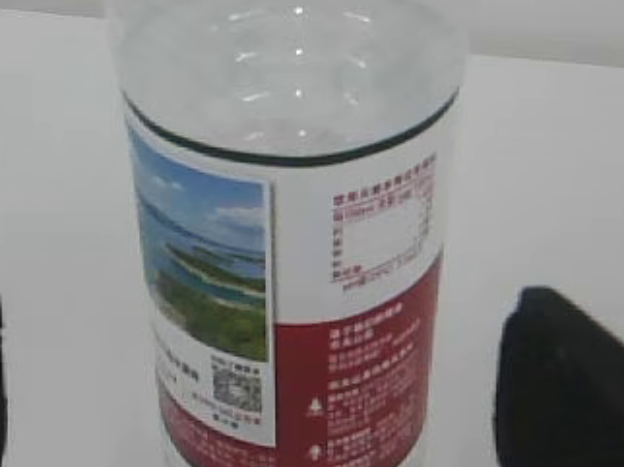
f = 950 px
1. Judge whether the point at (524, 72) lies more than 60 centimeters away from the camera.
Nope
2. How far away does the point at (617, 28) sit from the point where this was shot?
The point at (617, 28) sits about 40.6 centimeters away.
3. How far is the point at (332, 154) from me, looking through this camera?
I'd say 15.0 centimeters.
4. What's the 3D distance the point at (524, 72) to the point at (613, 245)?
Estimated: 10.6 centimeters.
